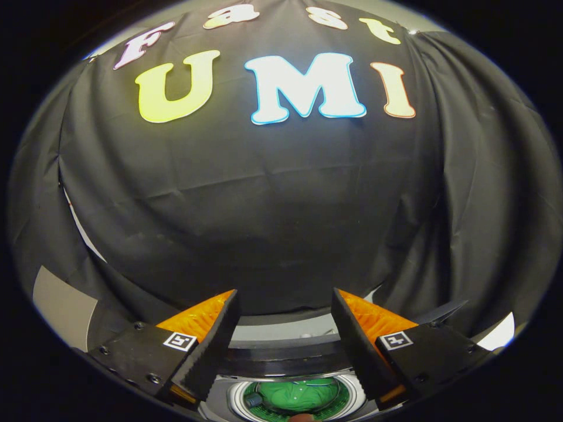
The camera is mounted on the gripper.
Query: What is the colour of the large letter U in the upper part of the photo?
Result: Yellow.
Query: From the camera's point of view, how much farther is the spot at pixel 369,234 than the spot at pixel 139,181 (millimeters)? Digits only.
Result: 215
Query: Estimate the camera's range to the black cloth wall at 272,205. Use millimeters. Digits only.
Result: 642
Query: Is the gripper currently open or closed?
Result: It is open.
Query: Quick one: depth of the spot at pixel 185,151 (millimeters)? Digits only.
Result: 547
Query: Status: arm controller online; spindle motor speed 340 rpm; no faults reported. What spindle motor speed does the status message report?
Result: The reported spindle motor speed is 340 rpm.
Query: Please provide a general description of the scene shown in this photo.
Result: A fisheye view shows a two-fingered gripper in front of a dark cloth backdrop. Large, colourful letters spelling "Fast UMI" are attached to the cloth. A round, green, glossy object with a pale rim is partly visible at the bottom of the view.
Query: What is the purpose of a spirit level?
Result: A spirit level is used to check whether a surface is perfectly horizontal or vertical.
